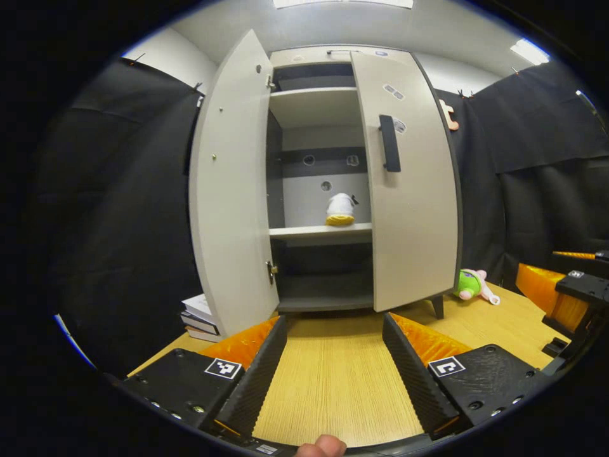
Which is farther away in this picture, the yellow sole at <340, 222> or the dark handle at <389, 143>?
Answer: The yellow sole
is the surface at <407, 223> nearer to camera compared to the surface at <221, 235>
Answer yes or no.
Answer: No
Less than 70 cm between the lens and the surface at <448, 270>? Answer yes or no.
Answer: Yes
